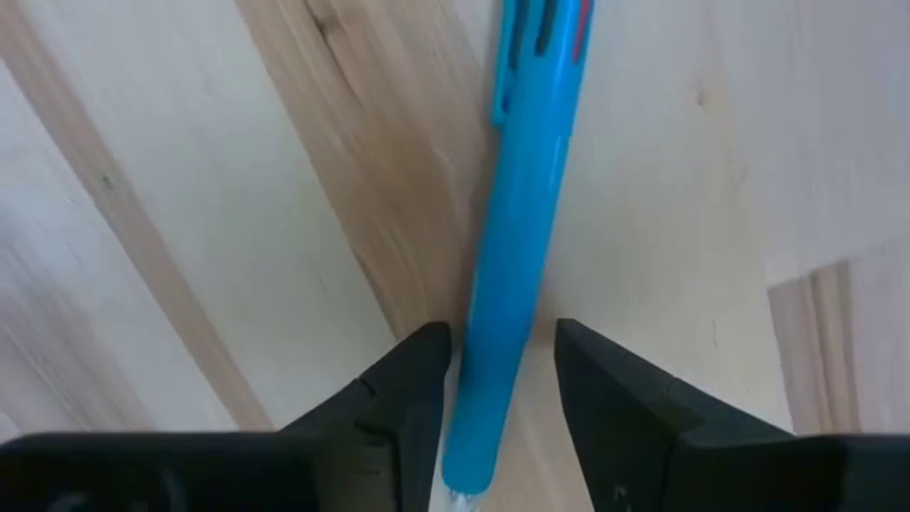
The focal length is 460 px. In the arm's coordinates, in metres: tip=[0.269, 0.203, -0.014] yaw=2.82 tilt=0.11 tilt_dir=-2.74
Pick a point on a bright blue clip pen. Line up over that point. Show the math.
Bright blue clip pen: at (545, 23)
Spot straight below the gripper: (500, 337)
Offset right in the picture ≈ 0.004 m
Offset up in the picture ≈ 0.066 m
Picture right, in the arm's axes = (cos(yaw), sin(yaw)) = (cos(2.82), sin(2.82)) = (-0.949, 0.316)
Picture up, in the arm's axes = (-sin(yaw), cos(yaw)) = (-0.316, -0.949)
Move = offset right * picture right + offset up * picture up = 0.004 * (-0.949, 0.316) + 0.066 * (-0.316, -0.949) = (-0.025, -0.061) m
Goal = tip + move = (0.269, 0.203) + (-0.025, -0.061) = (0.244, 0.142) m
Distance to move = sqrt((-0.025)^2 + (-0.061)^2) = 0.066 m
Lined up already (within 0.02 m)? 0.066 >= 0.02, so no
